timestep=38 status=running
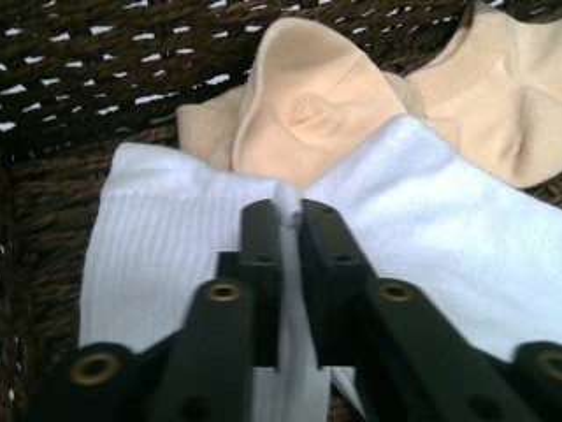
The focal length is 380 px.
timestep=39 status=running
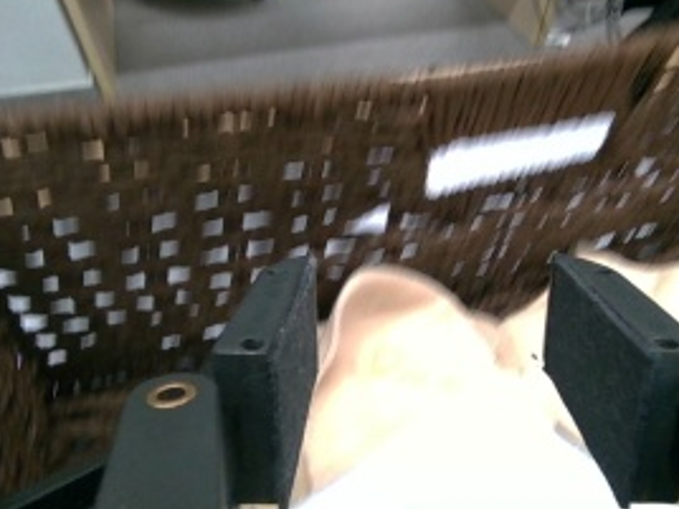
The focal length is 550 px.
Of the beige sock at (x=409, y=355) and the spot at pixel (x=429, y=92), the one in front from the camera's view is the spot at pixel (x=429, y=92).
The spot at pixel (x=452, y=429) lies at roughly 16.7 cm from the camera.
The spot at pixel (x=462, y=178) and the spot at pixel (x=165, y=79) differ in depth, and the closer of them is the spot at pixel (x=462, y=178).
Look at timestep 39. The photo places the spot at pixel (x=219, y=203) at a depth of 17.5 cm.
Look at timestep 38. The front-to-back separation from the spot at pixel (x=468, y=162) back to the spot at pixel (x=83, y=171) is 2.5 cm.
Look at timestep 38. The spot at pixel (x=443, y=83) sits 17.7 cm from the camera.
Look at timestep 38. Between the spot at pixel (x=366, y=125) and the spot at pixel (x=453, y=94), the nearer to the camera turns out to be the spot at pixel (x=366, y=125).
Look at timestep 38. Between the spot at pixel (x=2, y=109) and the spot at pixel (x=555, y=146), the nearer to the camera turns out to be the spot at pixel (x=2, y=109).
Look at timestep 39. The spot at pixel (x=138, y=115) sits 14.8 cm from the camera.
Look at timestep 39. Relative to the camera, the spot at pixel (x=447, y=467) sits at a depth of 16.1 cm.
